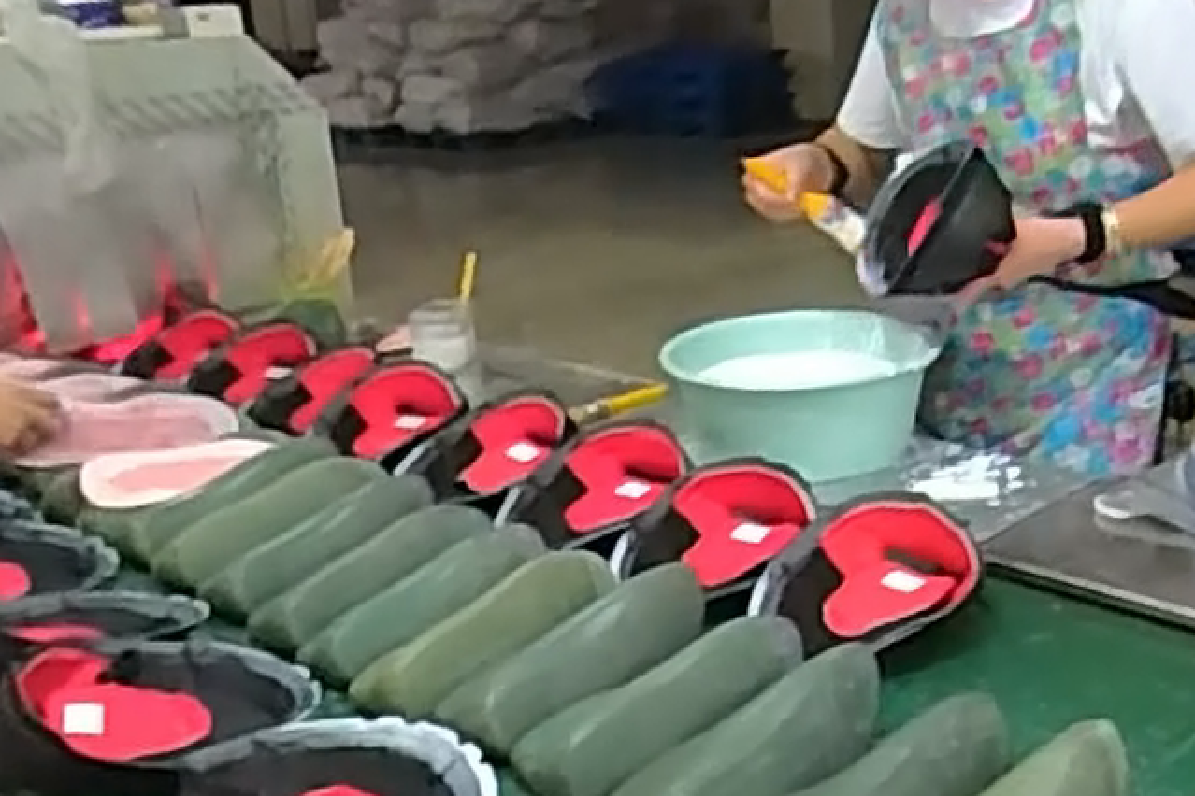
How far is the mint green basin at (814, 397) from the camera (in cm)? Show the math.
Edges: (658, 357), (937, 357)
True size ≈ 32.5 cm
Apparent size = 937 - 658 = 279 px
Focal length ≈ 1420 px
Distance from the camera = focal length × true size / apparent size = 1420 × 32.5 / 279 = 165.4 cm
